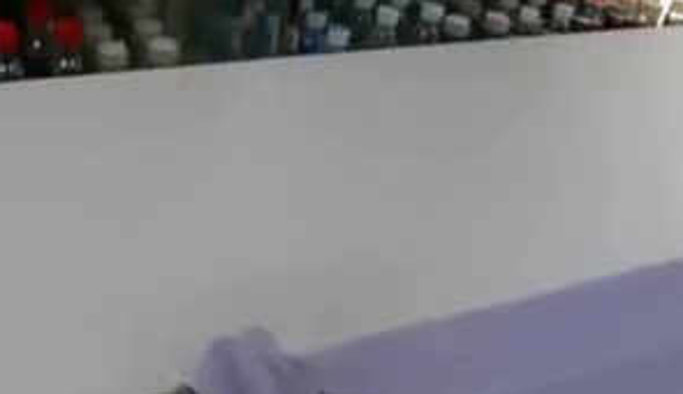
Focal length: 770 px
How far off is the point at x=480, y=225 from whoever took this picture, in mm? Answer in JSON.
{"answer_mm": 344}
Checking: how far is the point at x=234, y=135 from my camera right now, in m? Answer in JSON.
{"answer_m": 0.369}
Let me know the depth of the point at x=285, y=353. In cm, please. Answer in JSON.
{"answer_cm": 25.4}
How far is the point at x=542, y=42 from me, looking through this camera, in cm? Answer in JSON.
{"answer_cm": 55.0}
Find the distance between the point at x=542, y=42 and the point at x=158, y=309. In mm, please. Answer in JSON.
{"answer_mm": 379}
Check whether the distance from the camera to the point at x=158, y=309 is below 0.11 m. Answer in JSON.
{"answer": false}
